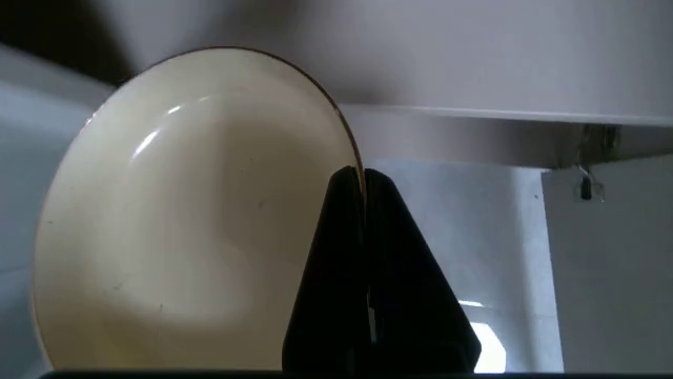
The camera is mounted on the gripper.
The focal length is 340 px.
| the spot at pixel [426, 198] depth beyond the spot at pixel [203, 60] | 18 inches |
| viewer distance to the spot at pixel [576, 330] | 16 inches |
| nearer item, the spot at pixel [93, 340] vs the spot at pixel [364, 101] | the spot at pixel [93, 340] |
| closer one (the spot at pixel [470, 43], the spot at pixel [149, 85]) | the spot at pixel [149, 85] |
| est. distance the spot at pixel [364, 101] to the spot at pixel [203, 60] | 4 inches |
